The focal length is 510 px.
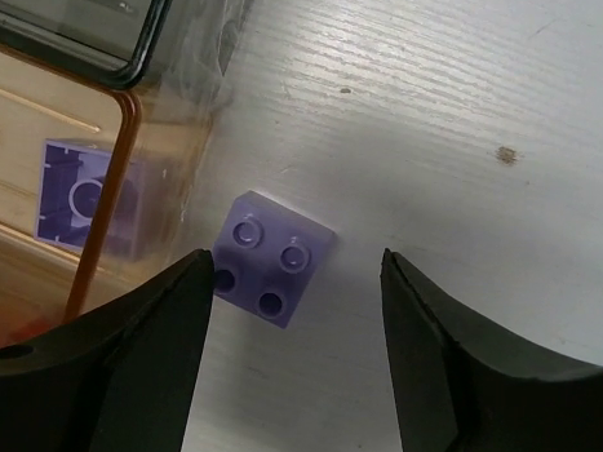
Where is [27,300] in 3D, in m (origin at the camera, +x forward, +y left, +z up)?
(0.189, 0.100, -0.027)

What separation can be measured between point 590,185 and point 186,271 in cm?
12.7

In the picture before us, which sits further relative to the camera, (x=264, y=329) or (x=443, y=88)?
(x=264, y=329)

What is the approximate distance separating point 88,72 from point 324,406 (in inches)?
5.37

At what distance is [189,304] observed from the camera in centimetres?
12.6

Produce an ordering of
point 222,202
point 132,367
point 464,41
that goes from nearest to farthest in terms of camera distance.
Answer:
point 132,367, point 464,41, point 222,202

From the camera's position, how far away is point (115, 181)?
0.11 metres

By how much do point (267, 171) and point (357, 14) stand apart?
0.190ft

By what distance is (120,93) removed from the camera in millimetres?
103

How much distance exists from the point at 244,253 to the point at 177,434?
56 millimetres

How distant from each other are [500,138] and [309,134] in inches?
2.43

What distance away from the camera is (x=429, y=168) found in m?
0.16

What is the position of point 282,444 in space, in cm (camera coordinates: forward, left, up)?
(18.9, 0.7, -8.1)

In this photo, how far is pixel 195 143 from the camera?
160 mm

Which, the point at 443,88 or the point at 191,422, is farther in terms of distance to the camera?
the point at 191,422

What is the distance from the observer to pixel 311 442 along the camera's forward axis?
0.614ft

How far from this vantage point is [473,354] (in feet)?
0.25

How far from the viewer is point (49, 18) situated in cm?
16.9

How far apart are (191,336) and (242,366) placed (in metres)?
0.06

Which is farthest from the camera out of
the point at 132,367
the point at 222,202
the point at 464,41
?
the point at 222,202

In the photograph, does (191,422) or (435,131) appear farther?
(191,422)

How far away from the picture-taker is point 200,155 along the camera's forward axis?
171 millimetres

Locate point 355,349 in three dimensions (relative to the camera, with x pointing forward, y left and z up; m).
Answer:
(0.178, -0.019, -0.043)
